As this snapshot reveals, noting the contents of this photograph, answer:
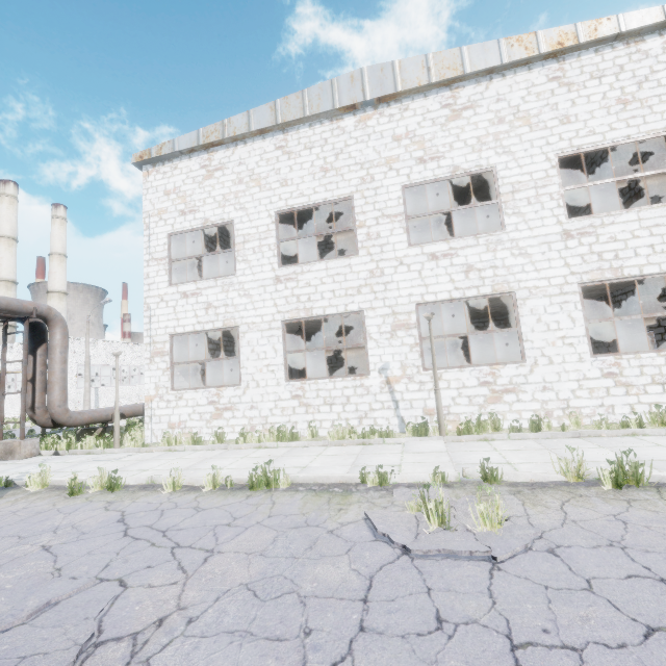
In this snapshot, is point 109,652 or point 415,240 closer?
point 109,652

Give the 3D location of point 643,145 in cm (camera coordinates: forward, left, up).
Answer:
(1141, -1065, 644)

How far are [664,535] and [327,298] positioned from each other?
30.0 feet

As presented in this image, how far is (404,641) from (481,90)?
13.7 meters

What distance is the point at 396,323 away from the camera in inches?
415

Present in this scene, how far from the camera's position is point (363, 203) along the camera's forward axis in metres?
11.2

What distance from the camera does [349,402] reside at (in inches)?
418

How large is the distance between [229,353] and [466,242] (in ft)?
42.6

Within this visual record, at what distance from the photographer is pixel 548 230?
977 cm

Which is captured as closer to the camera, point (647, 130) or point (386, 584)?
point (386, 584)

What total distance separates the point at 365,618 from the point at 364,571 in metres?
0.61

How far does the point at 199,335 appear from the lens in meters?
15.6

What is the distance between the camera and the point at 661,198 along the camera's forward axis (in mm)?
10914

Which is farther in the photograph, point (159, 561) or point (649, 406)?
point (649, 406)

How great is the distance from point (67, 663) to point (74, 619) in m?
0.61

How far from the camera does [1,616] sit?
2951mm

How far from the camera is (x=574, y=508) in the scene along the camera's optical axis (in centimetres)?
414

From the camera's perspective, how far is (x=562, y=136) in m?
9.96

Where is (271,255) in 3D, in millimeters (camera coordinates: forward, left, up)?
(11828, 2199, 2754)

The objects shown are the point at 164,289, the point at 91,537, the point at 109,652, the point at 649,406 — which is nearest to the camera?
the point at 109,652

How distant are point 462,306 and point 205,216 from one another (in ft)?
36.4

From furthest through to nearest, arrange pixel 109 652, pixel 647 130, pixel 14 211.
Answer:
pixel 14 211 → pixel 647 130 → pixel 109 652

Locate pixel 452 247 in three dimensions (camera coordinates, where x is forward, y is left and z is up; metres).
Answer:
(10.38, -3.71, 2.67)
